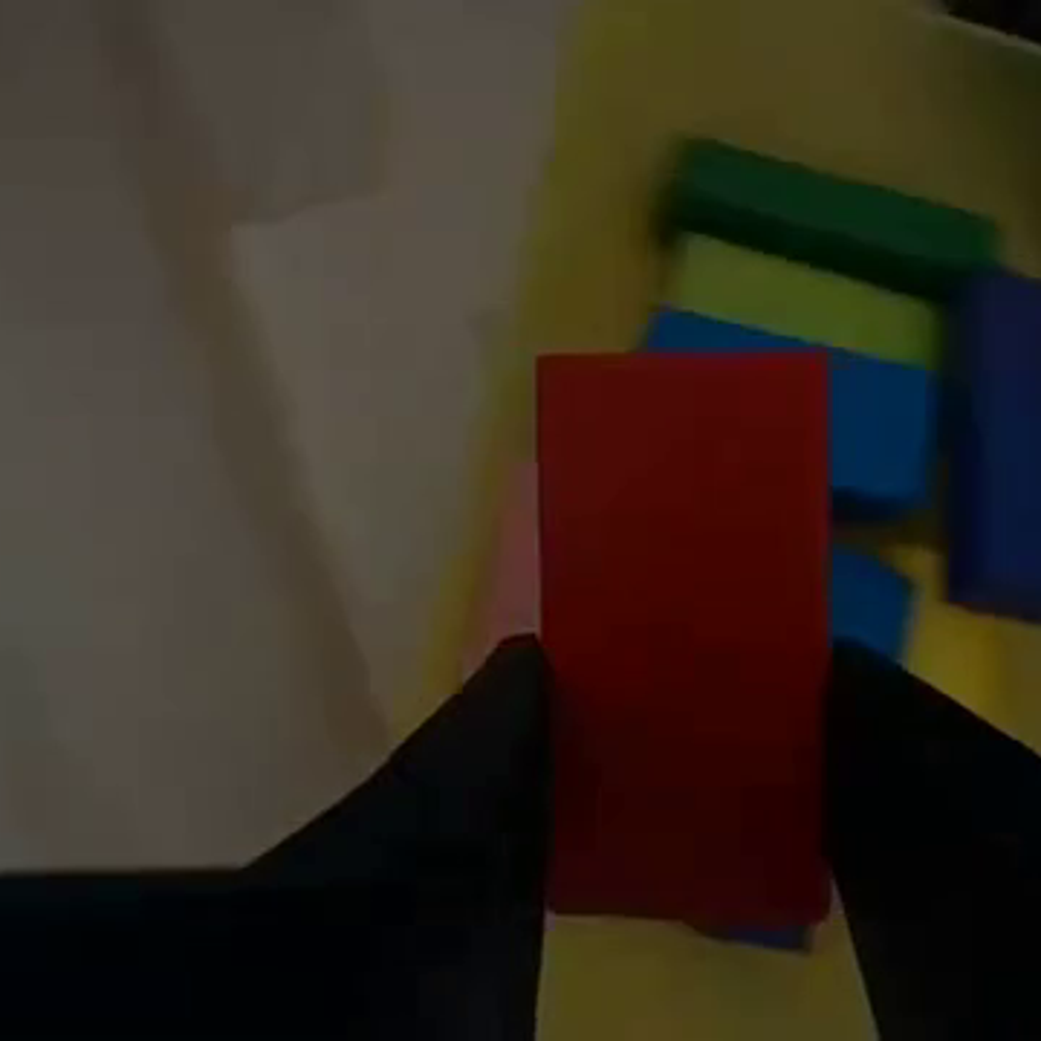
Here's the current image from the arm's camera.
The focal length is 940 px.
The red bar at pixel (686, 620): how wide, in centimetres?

Just about 2.8 cm.

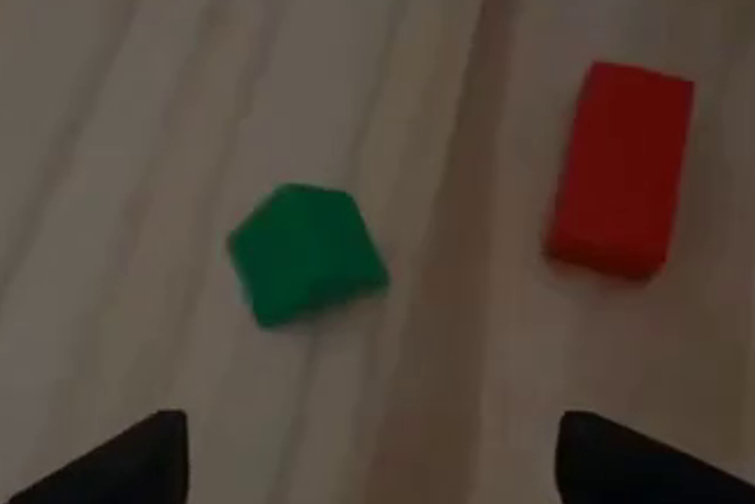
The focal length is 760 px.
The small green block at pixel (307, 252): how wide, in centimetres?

Just about 3.9 cm.

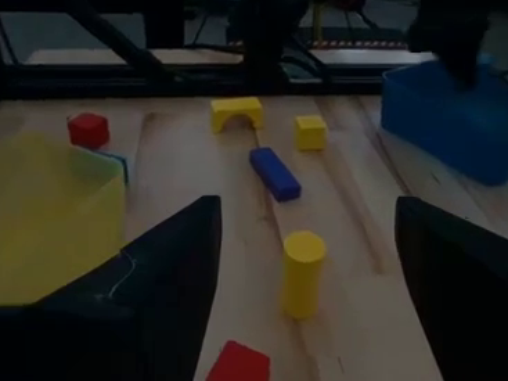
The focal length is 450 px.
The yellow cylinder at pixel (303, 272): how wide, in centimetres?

Just about 2.5 cm.

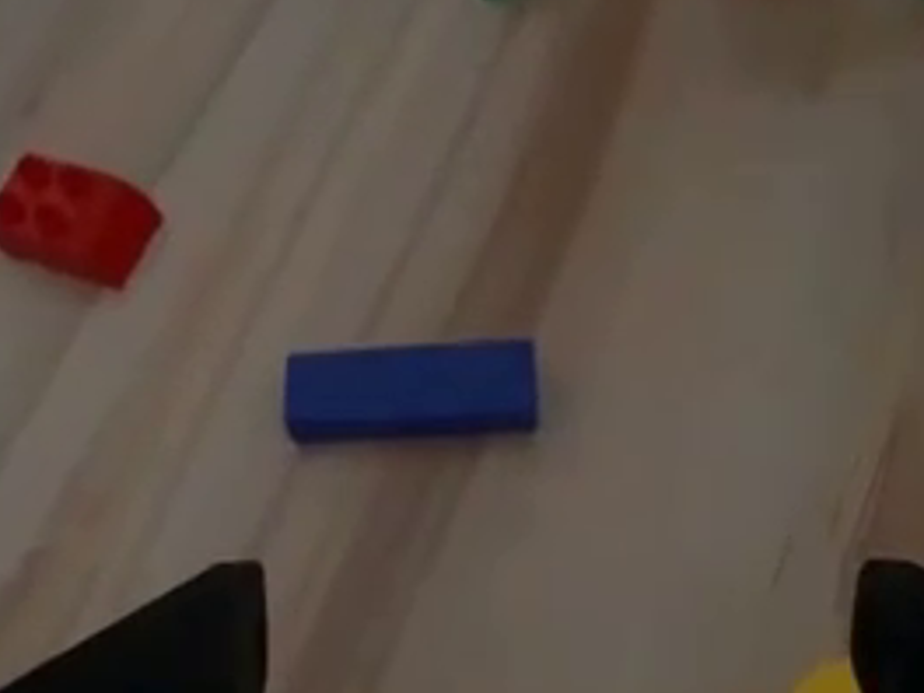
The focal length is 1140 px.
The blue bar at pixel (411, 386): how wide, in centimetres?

Just about 2.8 cm.

